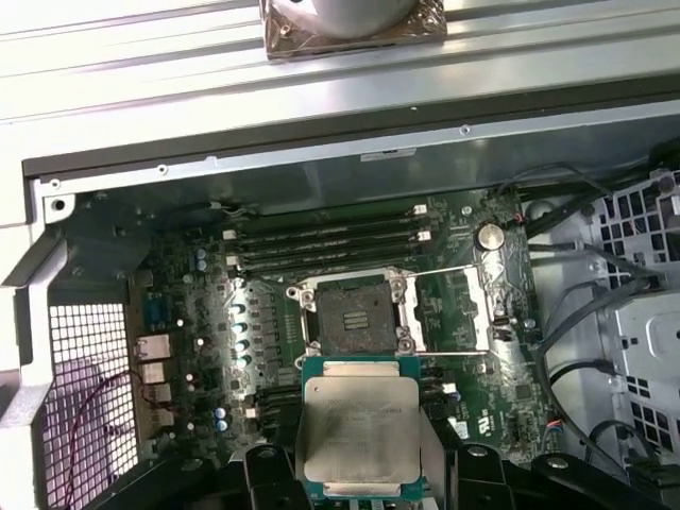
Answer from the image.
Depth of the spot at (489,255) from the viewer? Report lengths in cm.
~33.3 centimetres

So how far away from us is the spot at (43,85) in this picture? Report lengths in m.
~0.374 metres

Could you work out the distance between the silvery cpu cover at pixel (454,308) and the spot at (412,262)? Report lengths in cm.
~4.8 centimetres

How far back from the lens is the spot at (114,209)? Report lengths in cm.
~24.6 centimetres

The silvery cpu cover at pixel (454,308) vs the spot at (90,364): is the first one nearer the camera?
no

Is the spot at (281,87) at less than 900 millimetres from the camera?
yes

